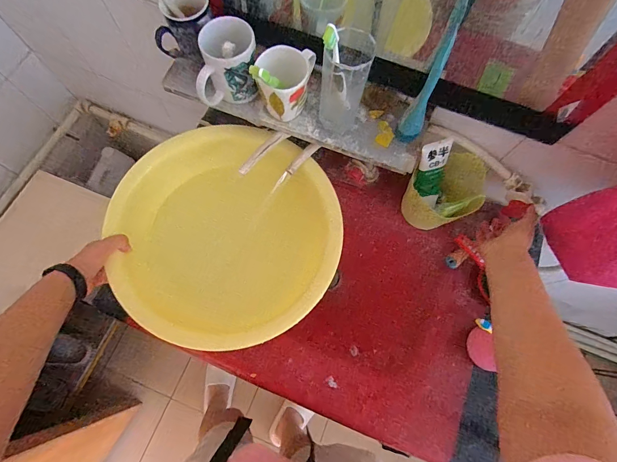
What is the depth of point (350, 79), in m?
0.432
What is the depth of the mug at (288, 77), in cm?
49.6
